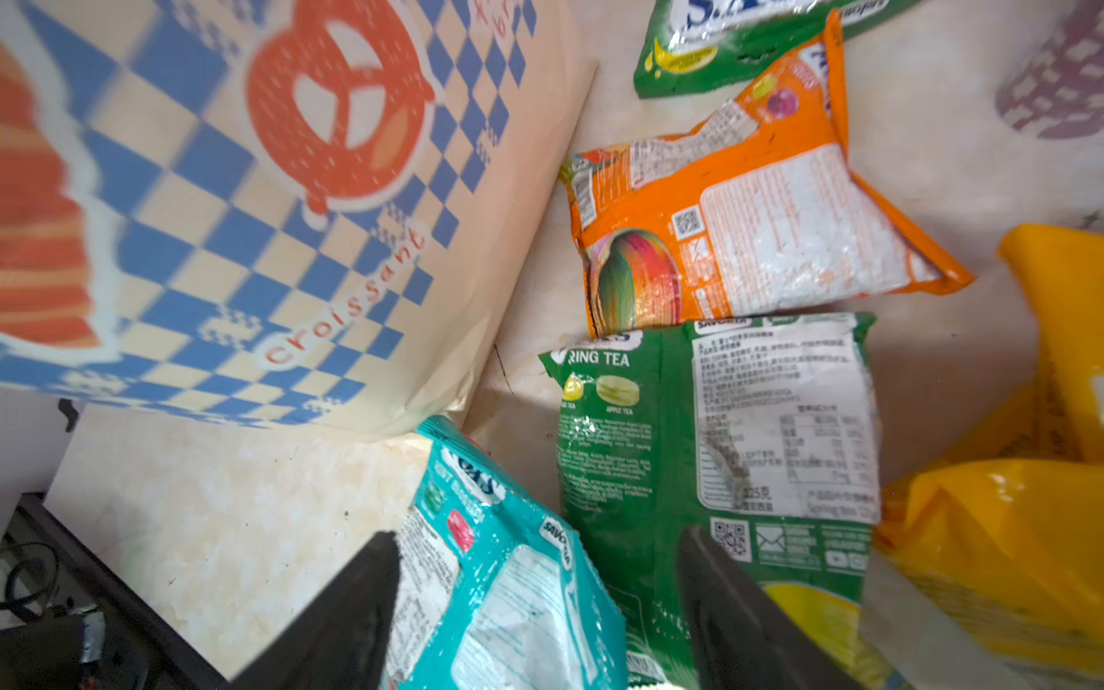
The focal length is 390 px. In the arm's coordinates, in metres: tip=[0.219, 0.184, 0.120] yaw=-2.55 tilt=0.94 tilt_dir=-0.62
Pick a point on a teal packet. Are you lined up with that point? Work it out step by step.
Teal packet: at (508, 616)
Spot straight below the gripper: (614, 534)
Gap right in the image ~ -0.049 m
Gap up in the image ~ -0.031 m
Image right, in the arm's axes = (cos(yaw), sin(yaw)) = (cos(-2.55), sin(-2.55)) = (-0.830, -0.558)
Image up, in the arm's axes = (-sin(yaw), cos(yaw)) = (0.558, -0.830)
Move = gap right * image right + gap up * image up = -0.049 * (-0.830, -0.558) + (-0.031) * (0.558, -0.830) = (0.023, 0.053) m
Target = tip + move = (0.219, 0.184) + (0.023, 0.053) = (0.242, 0.237) m
Length of the move = sqrt(0.023**2 + 0.053**2) = 0.058 m
Lined up (within 0.02 m)? 0.058 >= 0.02, so no
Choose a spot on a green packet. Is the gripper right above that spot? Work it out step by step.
Green packet: at (719, 420)
Spot straight below the gripper: (614, 534)
Gap right in the image ~ 0.043 m
Gap up in the image ~ 0.040 m
Image right, in the arm's axes = (cos(yaw), sin(yaw)) = (cos(-2.55), sin(-2.55)) = (-0.830, -0.558)
Image up, in the arm's axes = (-sin(yaw), cos(yaw)) = (0.558, -0.830)
Move = gap right * image right + gap up * image up = 0.043 * (-0.830, -0.558) + 0.040 * (0.558, -0.830) = (-0.013, -0.057) m
Target = tip + move = (0.219, 0.184) + (-0.013, -0.057) = (0.206, 0.127) m
Length of the move = sqrt((-0.013)**2 + (-0.057)**2) = 0.058 m
Lined up (within 0.02 m)? 0.058 >= 0.02, so no
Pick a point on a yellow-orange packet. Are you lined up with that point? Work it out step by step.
Yellow-orange packet: at (726, 219)
Spot straight below the gripper: (614, 534)
Gap right in the image ~ 0.059 m
Gap up in the image ~ 0.117 m
Image right, in the arm's axes = (cos(yaw), sin(yaw)) = (cos(-2.55), sin(-2.55)) = (-0.830, -0.558)
Image up, in the arm's axes = (-sin(yaw), cos(yaw)) = (0.558, -0.830)
Move = gap right * image right + gap up * image up = 0.059 * (-0.830, -0.558) + 0.117 * (0.558, -0.830) = (0.016, -0.130) m
Target = tip + move = (0.219, 0.184) + (0.016, -0.130) = (0.235, 0.054) m
Length of the move = sqrt(0.016**2 + (-0.130)**2) = 0.131 m
Lined up (within 0.02 m)? 0.131 >= 0.02, so no
